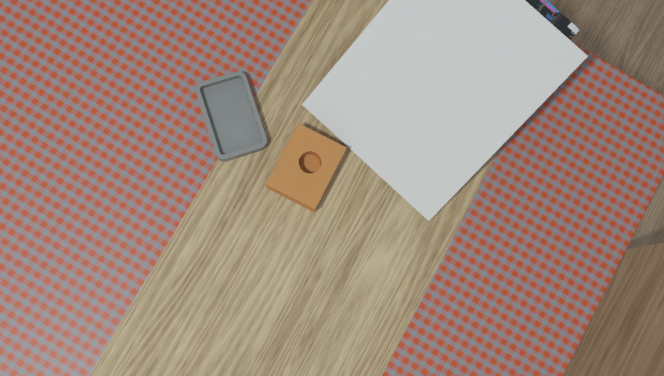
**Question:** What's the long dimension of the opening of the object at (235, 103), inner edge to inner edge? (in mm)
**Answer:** 70 mm

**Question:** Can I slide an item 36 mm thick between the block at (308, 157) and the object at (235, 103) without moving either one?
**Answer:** No

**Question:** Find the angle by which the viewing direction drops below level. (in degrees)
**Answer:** 79°

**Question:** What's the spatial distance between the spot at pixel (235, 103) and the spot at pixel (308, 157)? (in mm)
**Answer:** 88 mm

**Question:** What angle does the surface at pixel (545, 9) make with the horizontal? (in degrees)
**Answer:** 0°

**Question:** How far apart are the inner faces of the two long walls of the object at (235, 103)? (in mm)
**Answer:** 42 mm

